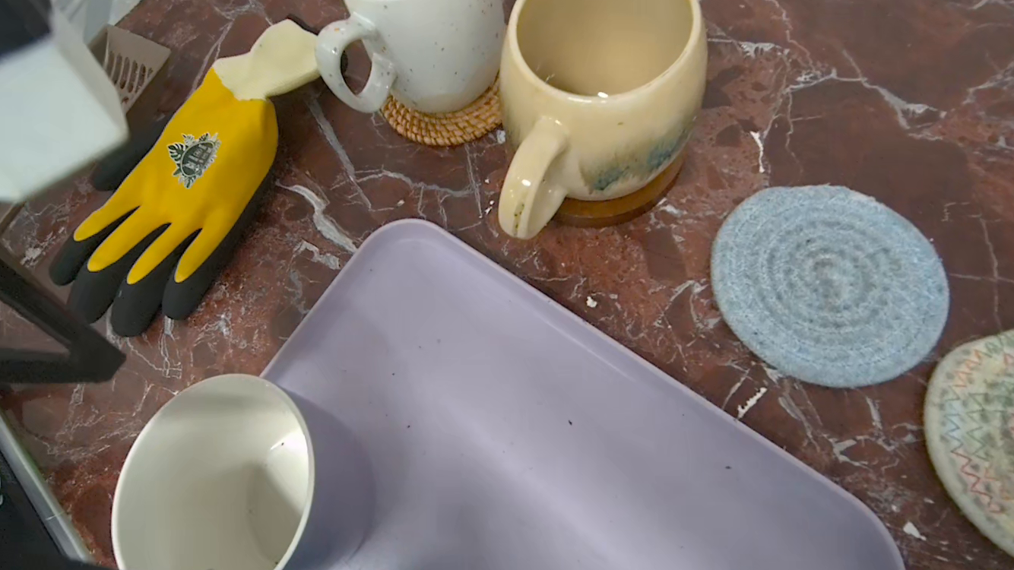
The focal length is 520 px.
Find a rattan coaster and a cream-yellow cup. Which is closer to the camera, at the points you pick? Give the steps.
Rattan coaster: at (451, 128), depth ≈ 34.7 cm
Cream-yellow cup: at (603, 59), depth ≈ 28.5 cm
Comparison: 28.5 < 34.7
Closer: cream-yellow cup
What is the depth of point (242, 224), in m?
0.35
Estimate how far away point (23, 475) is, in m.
0.33
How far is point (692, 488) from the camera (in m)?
0.25
